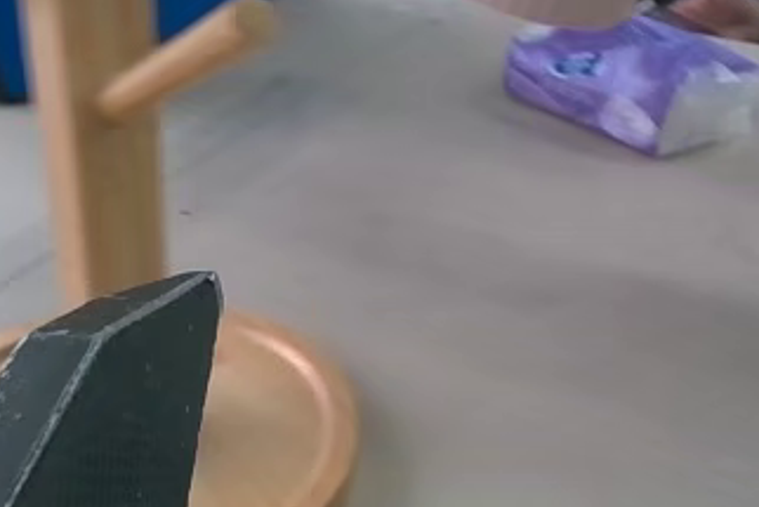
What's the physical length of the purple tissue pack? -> 0.144 m.
